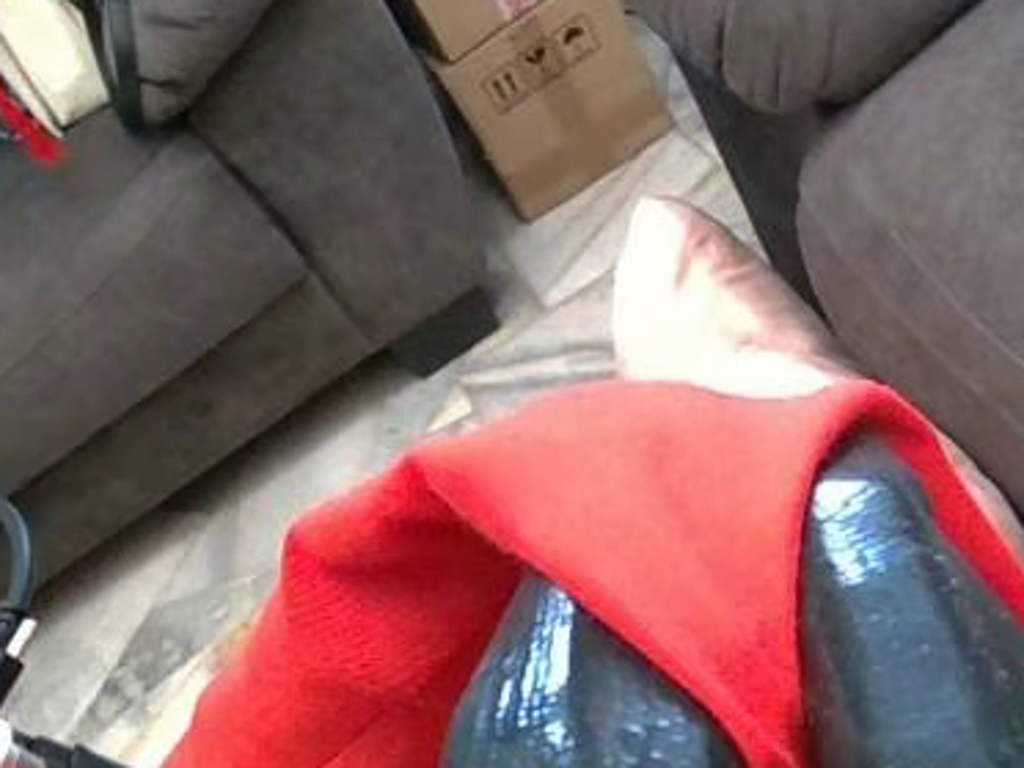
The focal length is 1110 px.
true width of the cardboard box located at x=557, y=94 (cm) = 23.0
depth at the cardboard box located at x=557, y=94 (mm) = 1398
